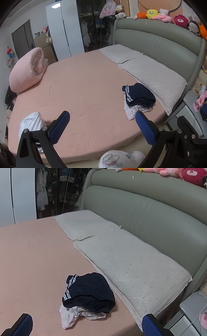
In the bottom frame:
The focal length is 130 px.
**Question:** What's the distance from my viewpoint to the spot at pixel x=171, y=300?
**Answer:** Approx. 54 centimeters

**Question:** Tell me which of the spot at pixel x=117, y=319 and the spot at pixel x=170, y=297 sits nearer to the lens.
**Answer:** The spot at pixel x=117, y=319

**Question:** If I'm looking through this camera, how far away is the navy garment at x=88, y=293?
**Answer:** Approx. 46 centimeters

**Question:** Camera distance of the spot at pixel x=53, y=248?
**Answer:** Approx. 87 centimeters

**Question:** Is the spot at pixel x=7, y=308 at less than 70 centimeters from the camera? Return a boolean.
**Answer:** True

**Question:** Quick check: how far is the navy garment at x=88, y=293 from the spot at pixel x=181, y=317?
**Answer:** Approx. 49 centimeters

